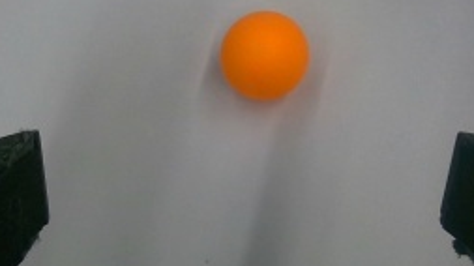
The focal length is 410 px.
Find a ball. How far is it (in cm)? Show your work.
Pixel: (265, 55)
Edges: (220, 56), (310, 56)
Apparent size = 310 - 220 = 90 px
True size ≈ 4.0 cm
Distance = focal length · true size / apparent size = 410 · 4.0 / 90 = 18.2 cm
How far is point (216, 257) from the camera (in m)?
0.194
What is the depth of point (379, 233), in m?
0.183
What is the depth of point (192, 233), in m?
0.199
